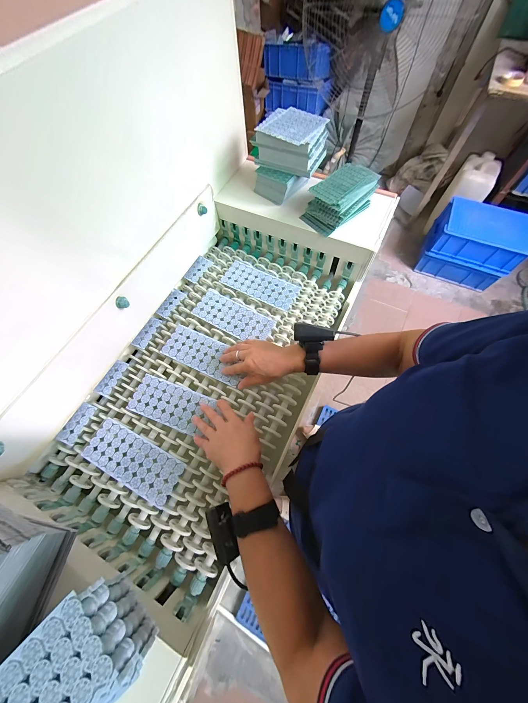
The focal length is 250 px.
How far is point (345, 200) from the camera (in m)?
0.525
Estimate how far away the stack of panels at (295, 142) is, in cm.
56.1
